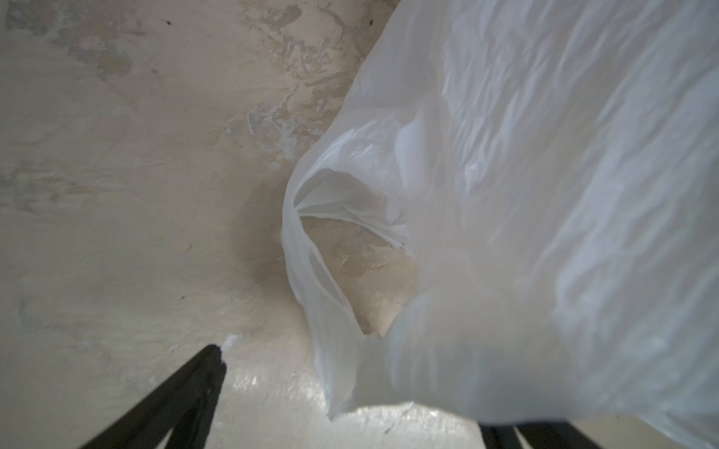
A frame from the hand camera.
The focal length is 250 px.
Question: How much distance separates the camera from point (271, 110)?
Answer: 0.157 m

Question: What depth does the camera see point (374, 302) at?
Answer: 0.155 m

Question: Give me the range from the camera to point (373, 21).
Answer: 0.170 m

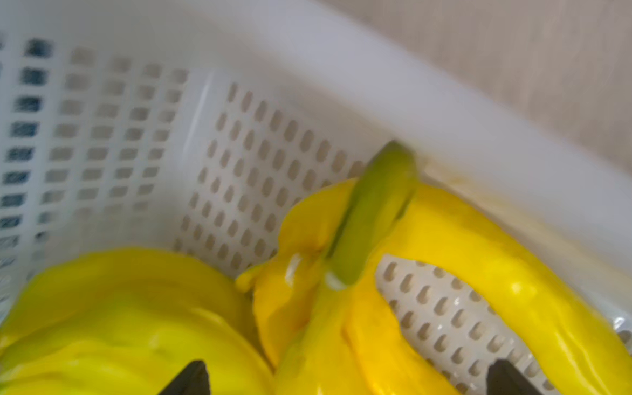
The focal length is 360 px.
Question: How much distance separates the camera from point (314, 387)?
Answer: 0.138 m

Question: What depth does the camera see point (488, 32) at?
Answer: 0.148 m

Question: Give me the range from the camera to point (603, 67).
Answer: 0.134 m

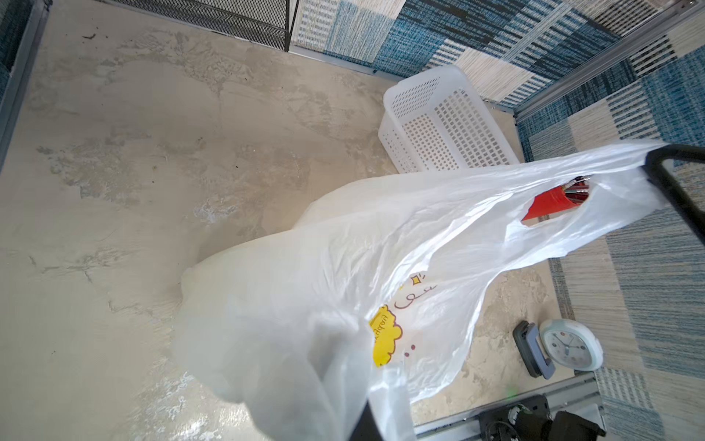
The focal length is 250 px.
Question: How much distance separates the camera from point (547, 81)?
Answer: 0.733 m

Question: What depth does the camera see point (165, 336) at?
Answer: 0.349 m

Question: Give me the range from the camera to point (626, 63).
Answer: 0.617 m

